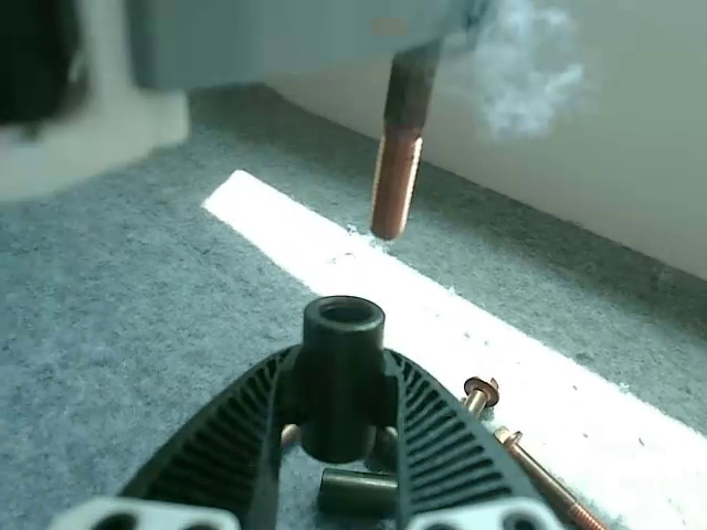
Operator: State how much farther from the camera the point at 673,237 is than the spare sleeve at 359,490. Measure in cm. Format: JSON
Robot: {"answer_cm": 20.7}
Operator: Is the point at 341,343 at a shallower depth than the point at 514,219? Format: JSON
Robot: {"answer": true}
Operator: Nearer to camera: the black sleeve at 344,366, or the point at 409,156? Format: JSON
Robot: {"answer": "black sleeve at 344,366"}
Operator: So how far away from us is the point at 558,133 in this picture in cm? Format: JSON
Robot: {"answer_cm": 45.9}
Operator: Is it the point at 203,152 or the point at 363,283 that's closer to the camera? Format: JSON
Robot: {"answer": "point at 363,283"}
Operator: I need the actual distance from the black sleeve at 344,366 to the spare sleeve at 359,490, not the on-screen one. Measure in cm. Format: JSON
Robot: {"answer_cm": 13.7}
Operator: The point at 514,219 and the point at 558,133: distance in cm? Format: JSON
Robot: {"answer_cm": 8.7}
Operator: Distance between the point at 341,343 and the point at 409,156 please
Measure in cm. Format: JSON
Robot: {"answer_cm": 5.1}
